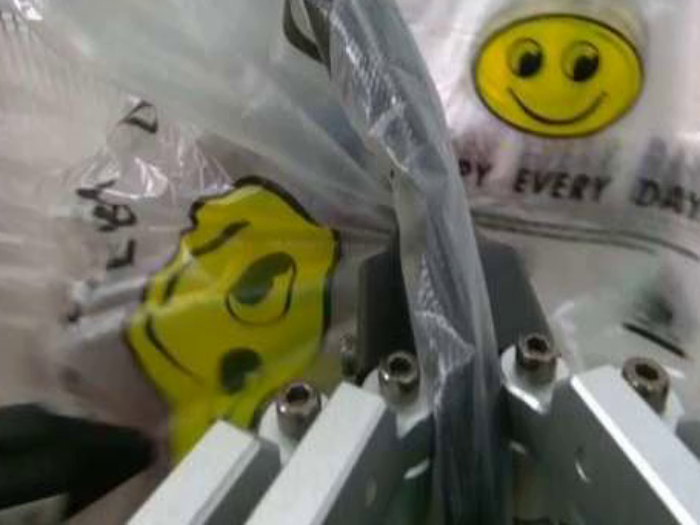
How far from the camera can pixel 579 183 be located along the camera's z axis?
1.092 feet

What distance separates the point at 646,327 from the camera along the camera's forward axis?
33.8 centimetres

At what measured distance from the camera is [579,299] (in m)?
0.359

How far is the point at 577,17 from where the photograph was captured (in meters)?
0.307

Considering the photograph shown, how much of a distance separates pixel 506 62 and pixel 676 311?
168 mm

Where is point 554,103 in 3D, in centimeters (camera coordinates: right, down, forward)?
(13.7, -8.0, 32.5)

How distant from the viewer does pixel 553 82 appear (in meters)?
0.322

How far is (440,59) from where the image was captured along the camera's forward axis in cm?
34.8

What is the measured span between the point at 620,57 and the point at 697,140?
0.195 ft

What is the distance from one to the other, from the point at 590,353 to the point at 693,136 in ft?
0.434

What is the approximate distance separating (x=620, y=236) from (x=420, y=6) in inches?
7.18

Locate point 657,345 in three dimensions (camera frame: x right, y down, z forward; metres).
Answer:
(0.211, 0.043, 0.333)

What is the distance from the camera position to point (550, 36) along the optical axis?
0.316 metres

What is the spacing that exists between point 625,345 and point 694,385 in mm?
45

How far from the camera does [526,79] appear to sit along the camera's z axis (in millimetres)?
328

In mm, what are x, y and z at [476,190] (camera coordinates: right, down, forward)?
(92, -40, 361)

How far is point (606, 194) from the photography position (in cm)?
32.8
